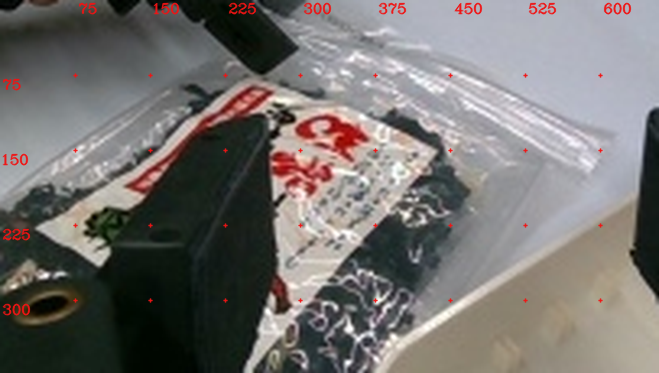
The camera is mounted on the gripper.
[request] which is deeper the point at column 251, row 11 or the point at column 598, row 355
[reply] the point at column 251, row 11
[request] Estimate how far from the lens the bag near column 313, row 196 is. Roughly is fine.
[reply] 27 cm
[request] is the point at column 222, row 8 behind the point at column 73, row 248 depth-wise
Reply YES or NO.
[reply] YES
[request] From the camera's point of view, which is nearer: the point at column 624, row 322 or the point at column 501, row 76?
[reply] the point at column 624, row 322
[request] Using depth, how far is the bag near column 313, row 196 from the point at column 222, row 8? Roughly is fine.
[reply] 10 cm
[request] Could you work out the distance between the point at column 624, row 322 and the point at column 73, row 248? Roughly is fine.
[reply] 20 cm
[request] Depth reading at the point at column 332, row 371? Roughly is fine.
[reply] 23 cm
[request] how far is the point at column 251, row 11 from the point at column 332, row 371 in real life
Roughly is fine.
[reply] 16 cm
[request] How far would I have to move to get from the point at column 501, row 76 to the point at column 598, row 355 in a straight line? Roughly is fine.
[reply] 16 cm
